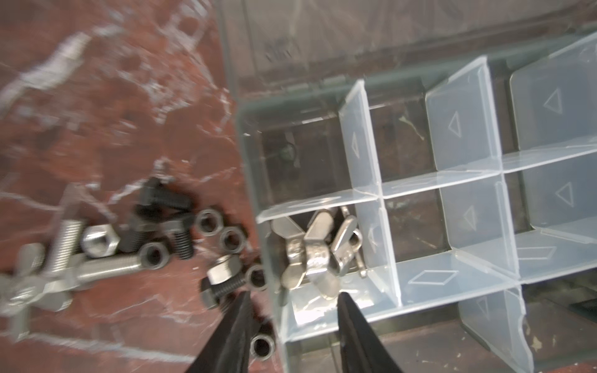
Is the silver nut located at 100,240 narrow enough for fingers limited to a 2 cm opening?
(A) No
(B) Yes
(A)
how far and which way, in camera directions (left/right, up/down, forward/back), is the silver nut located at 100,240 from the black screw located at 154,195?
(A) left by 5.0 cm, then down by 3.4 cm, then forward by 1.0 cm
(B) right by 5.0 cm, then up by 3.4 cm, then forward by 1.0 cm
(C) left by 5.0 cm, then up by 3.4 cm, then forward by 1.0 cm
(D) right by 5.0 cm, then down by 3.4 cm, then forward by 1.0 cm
(A)
